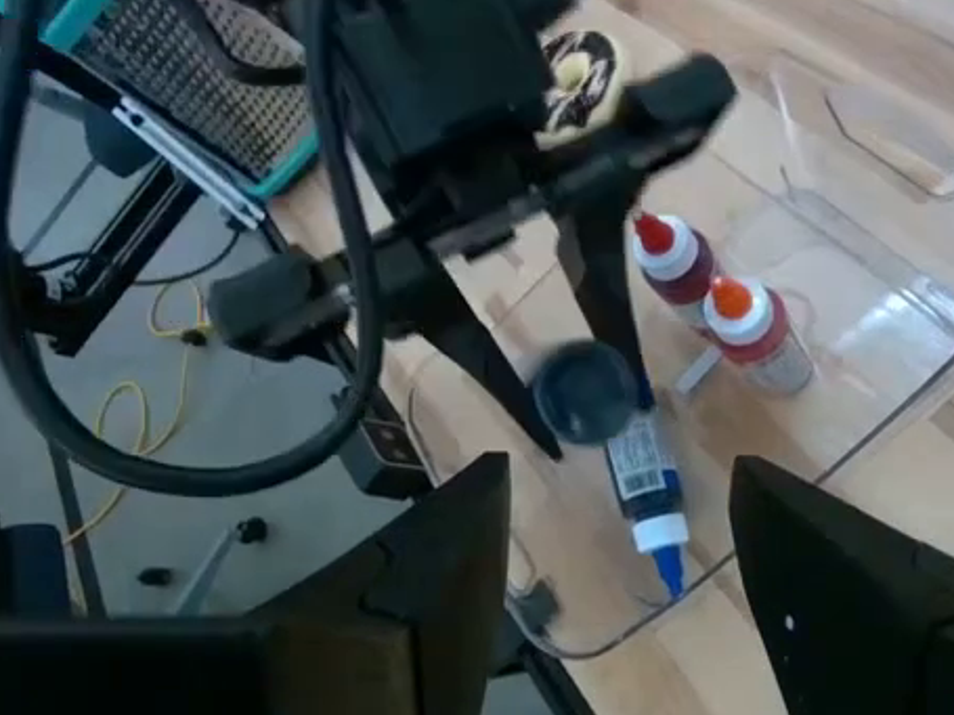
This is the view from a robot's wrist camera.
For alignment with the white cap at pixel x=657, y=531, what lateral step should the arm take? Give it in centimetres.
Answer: right by 3.9 centimetres
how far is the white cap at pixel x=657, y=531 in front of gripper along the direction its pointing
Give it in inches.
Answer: 7.9 inches
